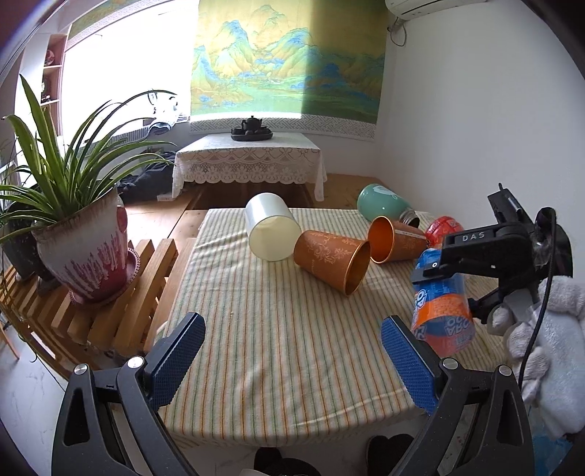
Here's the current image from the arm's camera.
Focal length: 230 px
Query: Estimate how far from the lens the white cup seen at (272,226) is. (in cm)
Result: 29.4 centimeters
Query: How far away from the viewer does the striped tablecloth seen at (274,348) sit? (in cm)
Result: 21.3 centimeters
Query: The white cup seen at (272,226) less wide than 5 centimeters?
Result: no
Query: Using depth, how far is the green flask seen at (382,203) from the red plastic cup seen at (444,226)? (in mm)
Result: 128 millimeters
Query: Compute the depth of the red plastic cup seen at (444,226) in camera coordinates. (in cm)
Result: 31.0 centimeters
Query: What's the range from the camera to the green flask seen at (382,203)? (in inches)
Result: 15.5 inches
